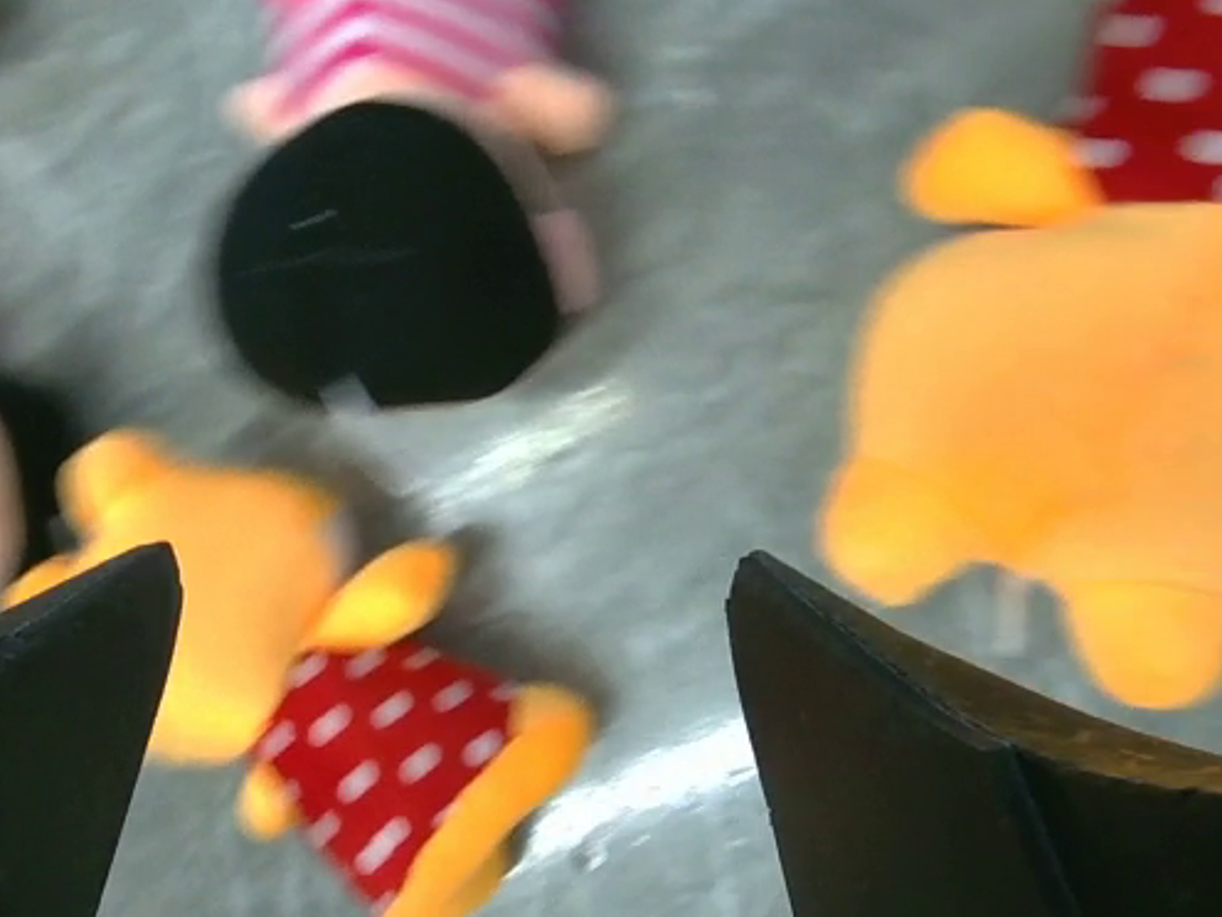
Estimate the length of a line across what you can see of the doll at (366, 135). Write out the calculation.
Real size ≈ 11.8 cm
Edges: (242, 127), (576, 151)
Apparent size = √((576 − 242)² + (151 − 127)²) = 335 px
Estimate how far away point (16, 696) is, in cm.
10.0
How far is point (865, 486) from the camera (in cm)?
24.1
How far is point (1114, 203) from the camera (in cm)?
22.2
